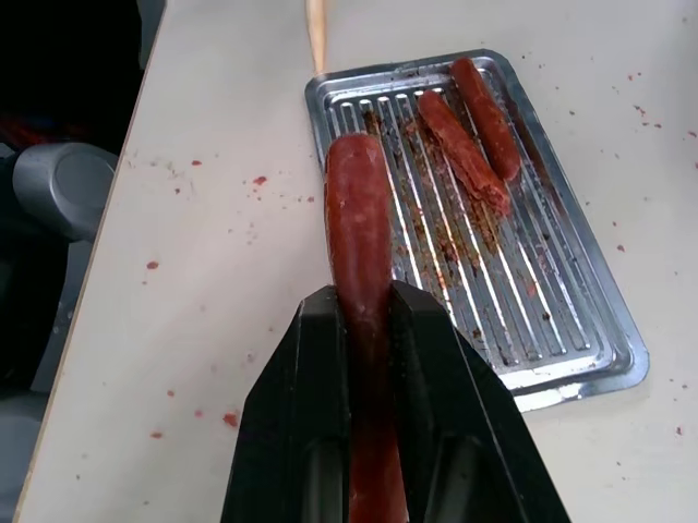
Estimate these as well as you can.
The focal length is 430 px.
From this vantage point, how far off is point (x=600, y=102)?
A) 269 millimeters
B) 482 millimeters
-> A)
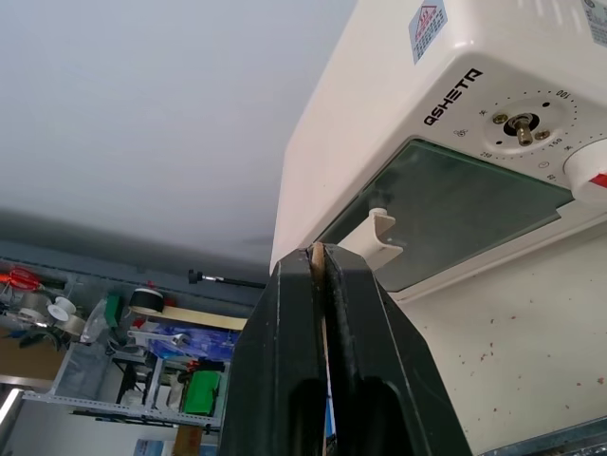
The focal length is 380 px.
From this vantage point, how far off is point (x=604, y=191)?
A) 182 millimeters
B) 99 millimeters
C) 54 millimeters
-> A)
